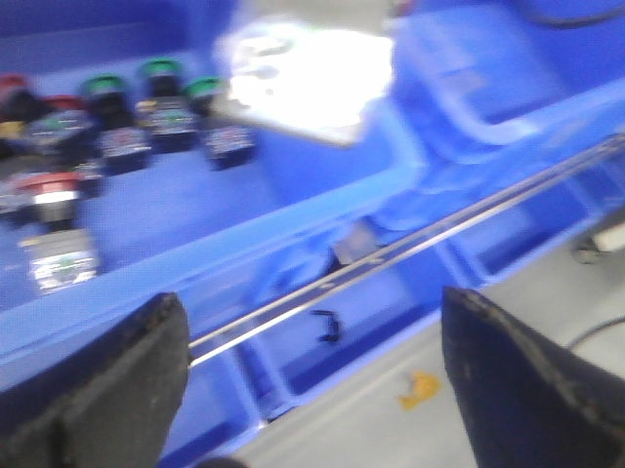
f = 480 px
Prompt: distance camera the point at (535, 38)
Use millimetres. Roughly is fine. Spell it out.
Response: Six hundred eighty-seven millimetres.

Prompt: Along the camera's depth axis, how much farther is the point at (379, 409) than the point at (236, 262) (millimetres)? Roughly is fine. Spell it out.
Response: Nine hundred thirty-six millimetres.

Prompt: How far does the camera sit from the point at (159, 333) (millimetres)? Roughly is fine. Spell it out.
Response: Ninety-six millimetres.

Prompt: depth check: the point at (142, 366) vs the point at (366, 201), which is farther
Response: The point at (366, 201).

